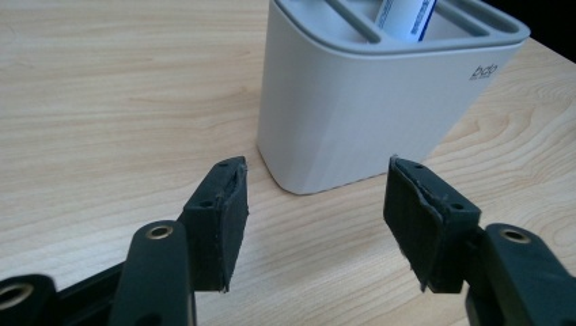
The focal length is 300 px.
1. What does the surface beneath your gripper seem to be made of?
It seems to be made of light wood or a wood-look laminate.
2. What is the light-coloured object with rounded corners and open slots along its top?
A desk organiser or pen holder
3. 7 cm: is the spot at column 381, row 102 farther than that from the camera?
yes
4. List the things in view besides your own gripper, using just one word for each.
Organiser, pen, table
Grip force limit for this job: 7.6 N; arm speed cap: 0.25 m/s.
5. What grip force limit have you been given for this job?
7.6 N
